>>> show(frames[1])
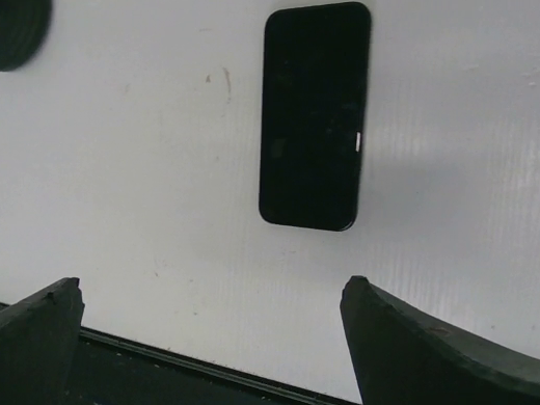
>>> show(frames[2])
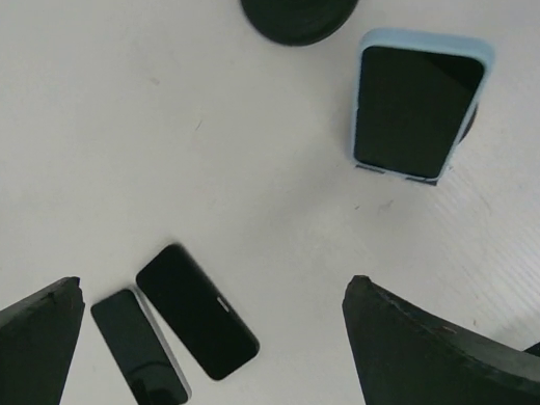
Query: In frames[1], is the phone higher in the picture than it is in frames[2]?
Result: yes
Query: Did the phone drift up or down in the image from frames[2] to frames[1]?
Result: up
